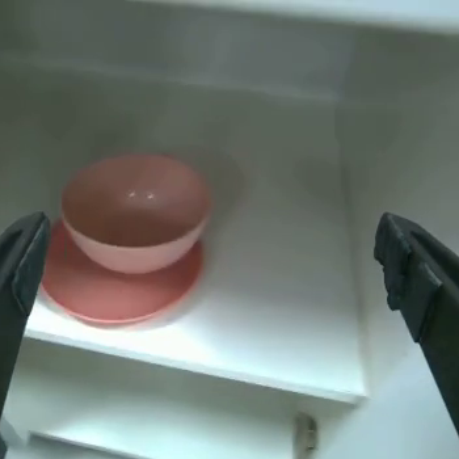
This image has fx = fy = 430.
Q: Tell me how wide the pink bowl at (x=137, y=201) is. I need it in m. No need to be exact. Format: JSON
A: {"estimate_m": 0.13}
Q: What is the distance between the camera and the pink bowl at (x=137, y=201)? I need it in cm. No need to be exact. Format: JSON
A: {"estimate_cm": 44}
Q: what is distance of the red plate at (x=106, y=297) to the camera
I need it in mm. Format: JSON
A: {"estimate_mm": 378}
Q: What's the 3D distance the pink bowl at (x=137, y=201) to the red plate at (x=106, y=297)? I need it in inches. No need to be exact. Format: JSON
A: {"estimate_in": 4}
